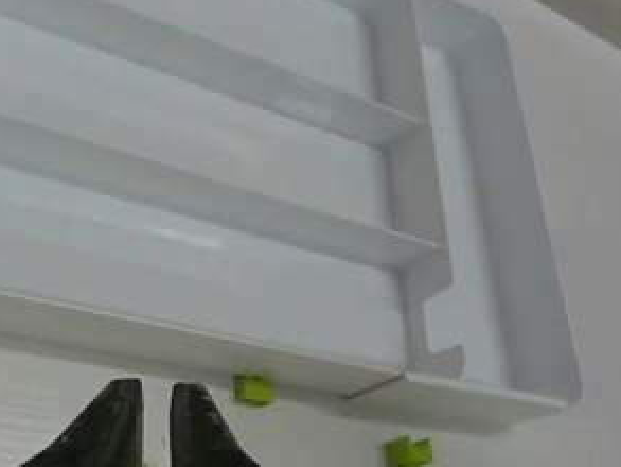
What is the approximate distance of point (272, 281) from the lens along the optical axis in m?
0.415

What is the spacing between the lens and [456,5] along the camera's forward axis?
1.835 ft

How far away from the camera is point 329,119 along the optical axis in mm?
479

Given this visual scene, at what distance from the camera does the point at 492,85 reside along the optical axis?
572mm

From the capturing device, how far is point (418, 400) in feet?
1.372

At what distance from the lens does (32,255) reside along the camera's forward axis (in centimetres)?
33.9

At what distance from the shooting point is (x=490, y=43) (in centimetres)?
58.0

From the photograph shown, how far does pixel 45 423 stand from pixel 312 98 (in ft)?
0.763

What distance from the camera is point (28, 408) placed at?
31.2cm

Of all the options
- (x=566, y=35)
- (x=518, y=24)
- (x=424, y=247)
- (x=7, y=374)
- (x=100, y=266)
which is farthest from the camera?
(x=566, y=35)

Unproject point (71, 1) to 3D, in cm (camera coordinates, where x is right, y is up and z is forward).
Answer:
(-11.1, 10.7, 38.3)

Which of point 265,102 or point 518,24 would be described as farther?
point 518,24

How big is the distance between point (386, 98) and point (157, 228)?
0.197m

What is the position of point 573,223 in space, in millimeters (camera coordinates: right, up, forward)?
(184, 5, 620)

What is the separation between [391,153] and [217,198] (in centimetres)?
15.0

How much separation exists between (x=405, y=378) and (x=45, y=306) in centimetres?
17.3

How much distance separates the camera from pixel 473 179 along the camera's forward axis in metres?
0.560

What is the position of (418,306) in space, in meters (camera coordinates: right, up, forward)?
(0.057, -0.040, 0.458)

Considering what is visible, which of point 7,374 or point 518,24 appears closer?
point 7,374

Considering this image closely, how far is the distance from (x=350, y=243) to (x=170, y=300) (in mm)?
110

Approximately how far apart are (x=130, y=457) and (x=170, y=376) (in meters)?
0.237

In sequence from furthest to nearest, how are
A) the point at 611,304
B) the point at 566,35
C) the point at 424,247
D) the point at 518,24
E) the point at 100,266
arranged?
1. the point at 566,35
2. the point at 518,24
3. the point at 611,304
4. the point at 424,247
5. the point at 100,266

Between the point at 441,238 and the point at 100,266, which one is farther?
the point at 441,238
